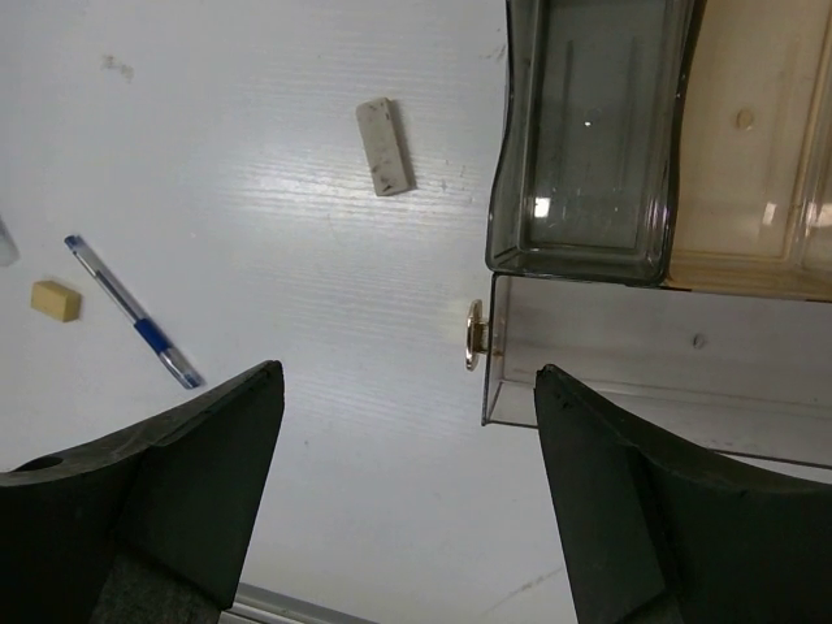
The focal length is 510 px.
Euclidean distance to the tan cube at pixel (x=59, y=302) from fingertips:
36 cm
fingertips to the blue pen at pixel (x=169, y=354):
29 cm
